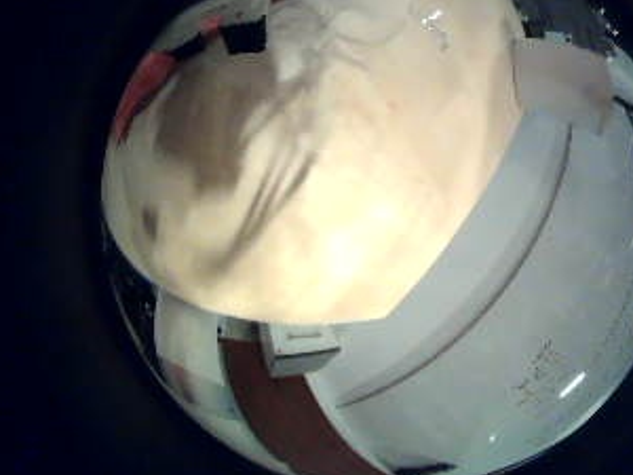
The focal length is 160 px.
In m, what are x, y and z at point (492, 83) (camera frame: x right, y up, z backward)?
(0.207, 0.203, -0.048)

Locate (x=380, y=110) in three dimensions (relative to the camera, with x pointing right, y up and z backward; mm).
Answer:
(39, 92, -86)

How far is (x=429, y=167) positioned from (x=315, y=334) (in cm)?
108.3

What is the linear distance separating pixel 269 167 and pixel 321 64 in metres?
0.074

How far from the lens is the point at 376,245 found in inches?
6.66

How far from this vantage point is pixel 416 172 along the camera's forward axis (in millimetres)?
122

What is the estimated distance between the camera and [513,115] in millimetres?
70

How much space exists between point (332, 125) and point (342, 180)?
4.2cm

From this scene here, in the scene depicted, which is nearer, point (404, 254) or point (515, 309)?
point (404, 254)

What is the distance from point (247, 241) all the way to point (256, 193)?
4.1cm

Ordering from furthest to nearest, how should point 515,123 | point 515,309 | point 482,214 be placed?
point 482,214
point 515,309
point 515,123

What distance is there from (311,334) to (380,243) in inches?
38.80

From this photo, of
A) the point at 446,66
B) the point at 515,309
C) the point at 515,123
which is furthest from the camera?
the point at 515,309

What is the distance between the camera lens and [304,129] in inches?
3.58

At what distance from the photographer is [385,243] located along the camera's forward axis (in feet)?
0.562

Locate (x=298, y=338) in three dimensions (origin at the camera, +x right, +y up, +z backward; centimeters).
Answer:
(-14.8, -58.6, -91.1)

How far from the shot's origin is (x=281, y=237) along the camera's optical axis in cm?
13.6

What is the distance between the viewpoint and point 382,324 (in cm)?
78.8

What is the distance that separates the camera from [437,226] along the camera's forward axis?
0.601ft

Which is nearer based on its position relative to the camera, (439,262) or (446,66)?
(446,66)

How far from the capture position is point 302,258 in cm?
15.4

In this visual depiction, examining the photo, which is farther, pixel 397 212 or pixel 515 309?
pixel 515 309

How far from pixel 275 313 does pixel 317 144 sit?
7.40 inches
